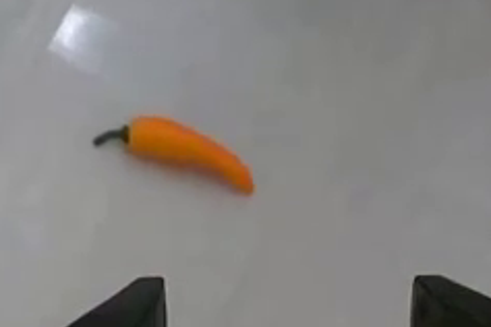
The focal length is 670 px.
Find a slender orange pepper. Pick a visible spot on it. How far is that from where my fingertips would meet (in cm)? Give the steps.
Where the fingertips would meet: at (287, 317), depth ≈ 11.0 cm
Slender orange pepper: at (185, 150), depth ≈ 25.0 cm
Forward = object depth - fingertip depth = 25.0 - 11.0 = 14.0 cm
Right of the fingertips ≈ -2.5 cm
Down from the fingertips ≈ -3.8 cm
Straight-line distance = sqrt(forward^2 + right^2 + down^2) = sqrt(14.0^2 + (-2.5)^2 + (-3.8)^2) = 14.7 cm
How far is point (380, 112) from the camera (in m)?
0.293
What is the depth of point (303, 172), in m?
0.271
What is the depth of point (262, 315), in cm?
24.6
